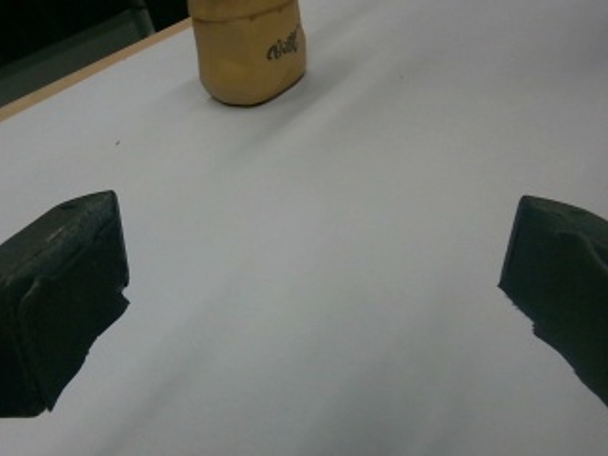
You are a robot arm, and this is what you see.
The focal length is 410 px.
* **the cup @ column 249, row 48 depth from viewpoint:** 272 millimetres.
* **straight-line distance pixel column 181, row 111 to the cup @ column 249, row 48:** 78 millimetres.
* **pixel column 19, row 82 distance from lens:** 1421 millimetres.
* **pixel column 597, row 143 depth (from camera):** 221 millimetres.
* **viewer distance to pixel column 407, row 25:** 378 millimetres.
